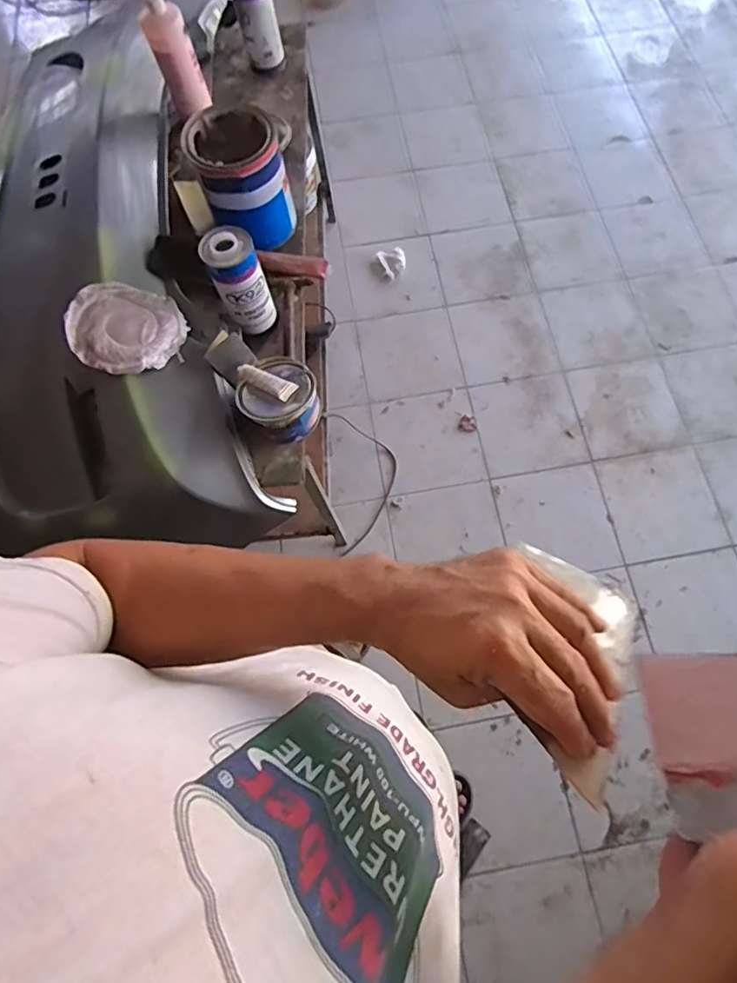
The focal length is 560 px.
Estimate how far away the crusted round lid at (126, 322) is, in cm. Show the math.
Edge pixels: (63, 328), (188, 329)
Real size ≈ 20.7 cm
Size in the image = √((188 − 63)² + (329 − 328)²) = 125 px
Depth = focal length × real size / size in the image = 560 × 20.7 / 125 = 92.7 cm
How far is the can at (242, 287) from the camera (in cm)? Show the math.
Edge pixels: (214, 227), (266, 332)
Real size ≈ 20.4 cm
Size in the image = √((266 − 214)² + (332 − 227)²) = 117 px
Depth = focal length × real size / size in the image = 560 × 20.4 / 117 = 97.6 cm
